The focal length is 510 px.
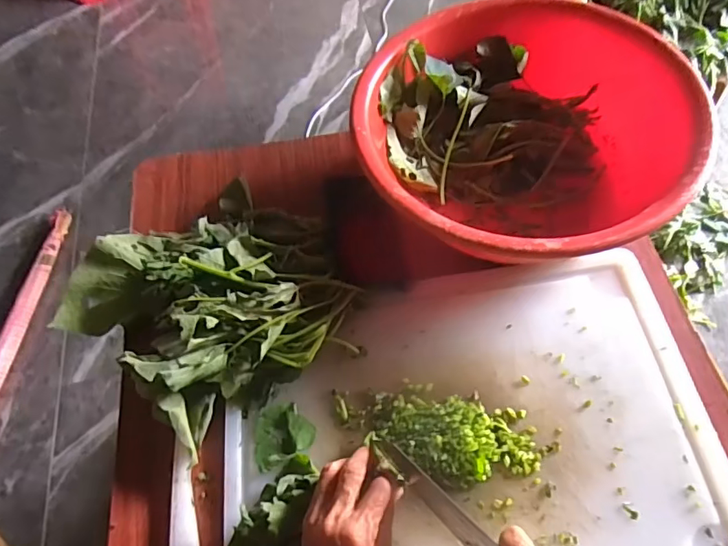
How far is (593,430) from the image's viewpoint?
0.441 meters

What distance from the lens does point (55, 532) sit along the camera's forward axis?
82.3 centimetres

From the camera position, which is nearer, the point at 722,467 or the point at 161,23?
the point at 722,467

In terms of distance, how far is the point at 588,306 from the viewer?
506 millimetres

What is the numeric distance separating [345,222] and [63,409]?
2.218 feet

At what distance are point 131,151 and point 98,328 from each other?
855 millimetres

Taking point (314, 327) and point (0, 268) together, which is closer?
point (314, 327)

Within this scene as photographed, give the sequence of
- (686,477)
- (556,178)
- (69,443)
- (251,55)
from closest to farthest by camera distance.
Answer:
(686,477)
(556,178)
(69,443)
(251,55)

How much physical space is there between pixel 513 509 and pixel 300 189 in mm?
430

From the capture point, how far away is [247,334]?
1.537 ft

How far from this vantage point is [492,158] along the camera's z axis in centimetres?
58.9

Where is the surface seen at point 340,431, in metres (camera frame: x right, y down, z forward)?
(-0.021, 0.145, 0.459)

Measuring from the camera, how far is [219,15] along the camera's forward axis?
5.130 feet

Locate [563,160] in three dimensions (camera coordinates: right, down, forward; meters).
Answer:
(0.232, -0.130, 0.592)

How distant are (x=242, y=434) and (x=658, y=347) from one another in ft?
1.326

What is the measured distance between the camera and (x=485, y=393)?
1.528ft

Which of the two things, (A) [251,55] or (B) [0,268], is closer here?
(B) [0,268]

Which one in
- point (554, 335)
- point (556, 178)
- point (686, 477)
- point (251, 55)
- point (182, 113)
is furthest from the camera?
point (251, 55)

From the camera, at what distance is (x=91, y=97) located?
1.369m

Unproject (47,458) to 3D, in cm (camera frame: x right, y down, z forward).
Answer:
(-53.8, 31.9, 87.5)

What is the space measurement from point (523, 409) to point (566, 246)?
0.151 metres

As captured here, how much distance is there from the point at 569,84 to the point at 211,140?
921mm

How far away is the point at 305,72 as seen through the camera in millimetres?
1411
